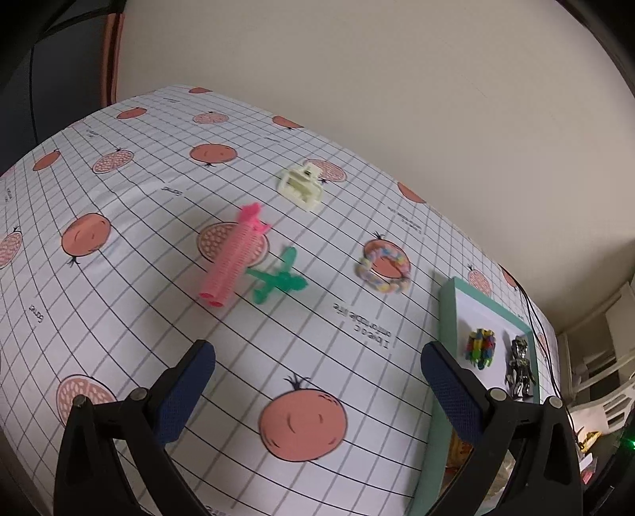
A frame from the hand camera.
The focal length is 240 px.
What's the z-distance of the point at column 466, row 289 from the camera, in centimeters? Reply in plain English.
The picture puts the point at column 466, row 289 at a depth of 28.8cm.
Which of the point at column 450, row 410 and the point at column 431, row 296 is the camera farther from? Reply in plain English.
In this photo, of the point at column 450, row 410 and the point at column 431, row 296, the more distant one is the point at column 431, row 296.
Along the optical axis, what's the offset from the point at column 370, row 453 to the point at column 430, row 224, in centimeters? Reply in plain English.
With the point at column 370, row 453 set to zero depth, the point at column 430, row 224 sits at 22.9cm.
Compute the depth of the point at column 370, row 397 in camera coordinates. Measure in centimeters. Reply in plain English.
The camera sees the point at column 370, row 397 at a depth of 19.2cm.
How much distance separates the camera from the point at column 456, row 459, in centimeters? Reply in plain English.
From the viewpoint of this photo, the point at column 456, row 459 is 15.1cm away.
